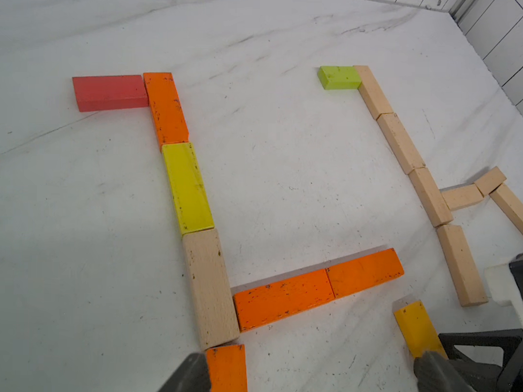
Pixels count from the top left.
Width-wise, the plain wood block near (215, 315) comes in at 2.9 centimeters.
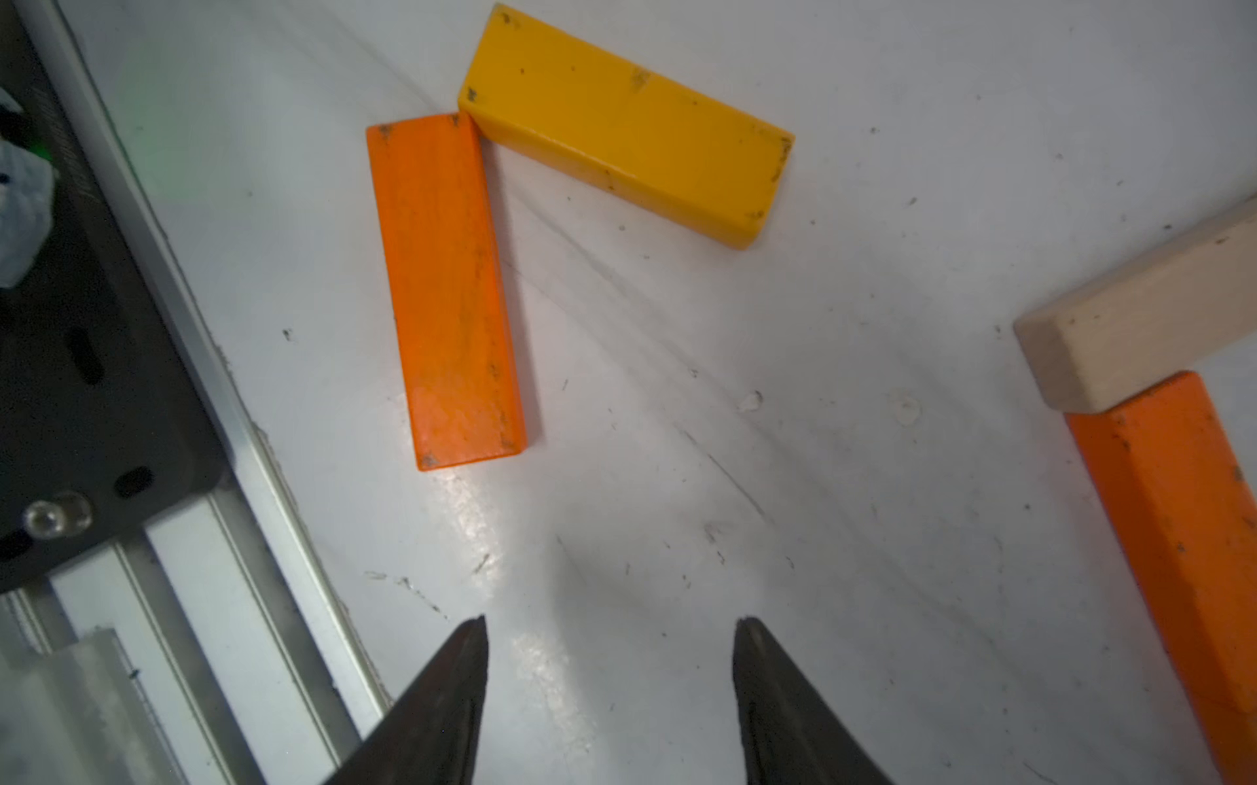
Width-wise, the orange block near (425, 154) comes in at 2.9 centimeters.
